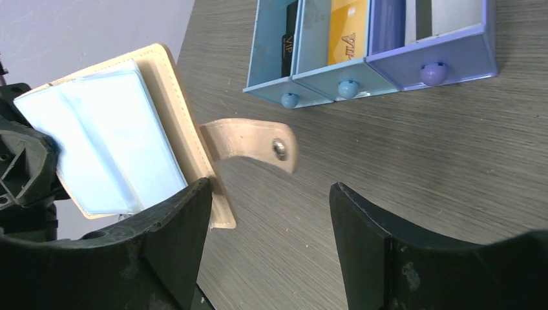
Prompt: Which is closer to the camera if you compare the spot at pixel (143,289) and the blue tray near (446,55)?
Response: The spot at pixel (143,289).

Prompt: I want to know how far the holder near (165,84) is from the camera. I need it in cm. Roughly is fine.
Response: 13cm.

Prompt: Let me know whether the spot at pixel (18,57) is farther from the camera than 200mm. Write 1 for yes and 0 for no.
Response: 1

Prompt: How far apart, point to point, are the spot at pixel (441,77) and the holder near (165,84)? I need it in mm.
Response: 196mm.

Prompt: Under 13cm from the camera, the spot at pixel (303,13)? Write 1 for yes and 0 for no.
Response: 0

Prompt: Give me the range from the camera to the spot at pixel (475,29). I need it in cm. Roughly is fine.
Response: 17cm.

